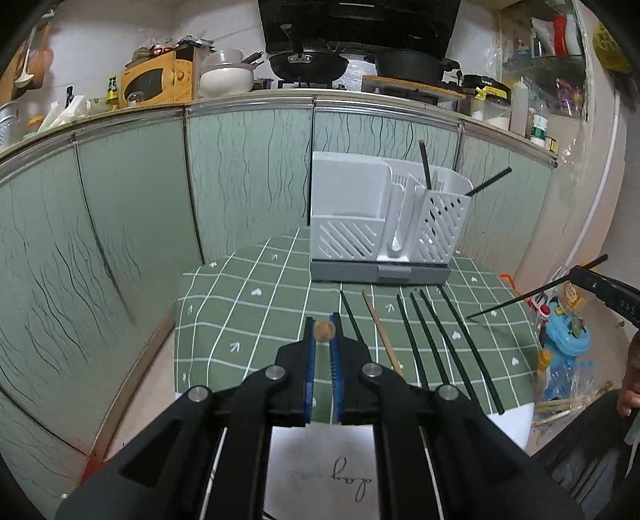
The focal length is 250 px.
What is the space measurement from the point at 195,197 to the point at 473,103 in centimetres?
110.5

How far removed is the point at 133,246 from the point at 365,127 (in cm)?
75.1

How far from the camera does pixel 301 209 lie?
79.7cm

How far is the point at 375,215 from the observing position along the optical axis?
1.095 feet

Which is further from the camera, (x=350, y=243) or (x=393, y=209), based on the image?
(x=350, y=243)

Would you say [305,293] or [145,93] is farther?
[145,93]

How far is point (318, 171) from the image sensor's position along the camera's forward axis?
0.312 metres

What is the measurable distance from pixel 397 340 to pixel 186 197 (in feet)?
2.776

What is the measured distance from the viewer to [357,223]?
33.3 cm

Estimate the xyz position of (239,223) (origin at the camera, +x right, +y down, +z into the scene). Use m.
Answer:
(-0.292, -0.152, 0.856)

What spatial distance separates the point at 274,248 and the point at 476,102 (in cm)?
87.8

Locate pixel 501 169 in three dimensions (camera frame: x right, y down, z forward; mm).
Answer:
(594, -315, 597)

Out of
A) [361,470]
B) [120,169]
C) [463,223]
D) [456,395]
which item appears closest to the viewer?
[456,395]

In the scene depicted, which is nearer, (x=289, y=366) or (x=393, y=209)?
(x=289, y=366)

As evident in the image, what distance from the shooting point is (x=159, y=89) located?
684 mm

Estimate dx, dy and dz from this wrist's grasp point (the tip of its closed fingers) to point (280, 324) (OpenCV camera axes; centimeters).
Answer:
(-5.1, 4.1, 17.8)

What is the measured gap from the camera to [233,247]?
0.918 m

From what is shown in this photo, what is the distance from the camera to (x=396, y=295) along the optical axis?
358 mm

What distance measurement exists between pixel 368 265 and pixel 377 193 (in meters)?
0.107

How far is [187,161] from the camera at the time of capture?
73.3cm

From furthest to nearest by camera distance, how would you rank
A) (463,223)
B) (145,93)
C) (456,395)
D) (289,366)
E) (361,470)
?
(145,93) > (463,223) > (361,470) > (289,366) > (456,395)

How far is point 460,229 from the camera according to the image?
0.340 metres

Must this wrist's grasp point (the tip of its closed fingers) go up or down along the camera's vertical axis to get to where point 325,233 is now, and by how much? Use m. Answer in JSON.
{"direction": "up", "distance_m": 0.080}

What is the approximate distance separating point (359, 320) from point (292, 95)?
0.648m

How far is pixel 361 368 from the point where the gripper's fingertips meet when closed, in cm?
5.4

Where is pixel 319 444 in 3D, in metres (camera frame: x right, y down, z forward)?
(-0.001, 0.166, 0.184)

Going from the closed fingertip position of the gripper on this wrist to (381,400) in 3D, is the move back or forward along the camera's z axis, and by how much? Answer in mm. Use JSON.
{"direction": "back", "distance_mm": 66}
